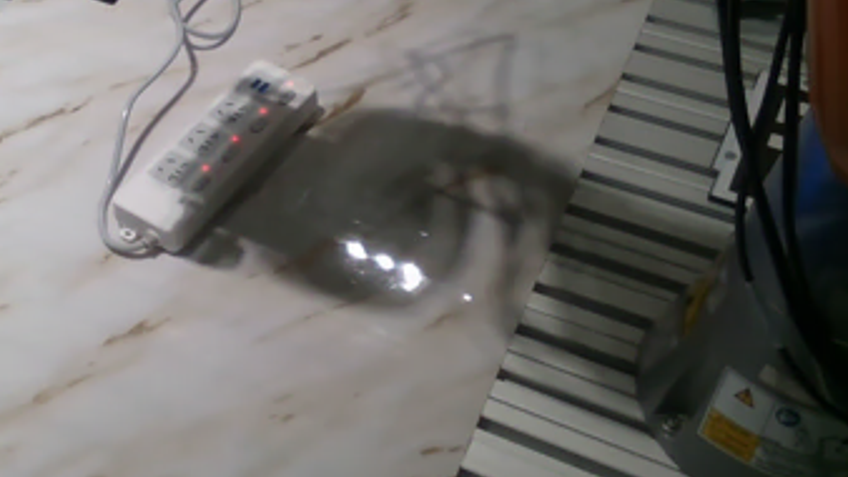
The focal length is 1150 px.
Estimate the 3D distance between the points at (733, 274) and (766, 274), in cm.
2.4
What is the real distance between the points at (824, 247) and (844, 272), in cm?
1.8
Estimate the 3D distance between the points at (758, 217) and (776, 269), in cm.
3.5
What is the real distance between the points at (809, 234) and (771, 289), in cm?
3.9
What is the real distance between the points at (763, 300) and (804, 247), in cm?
3.9
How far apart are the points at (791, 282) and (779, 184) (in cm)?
6.0
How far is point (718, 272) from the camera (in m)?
0.724
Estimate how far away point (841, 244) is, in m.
0.668
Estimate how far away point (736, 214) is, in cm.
71.5
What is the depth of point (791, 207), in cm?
68.6
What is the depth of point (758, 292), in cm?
69.3
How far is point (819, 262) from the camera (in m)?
0.671
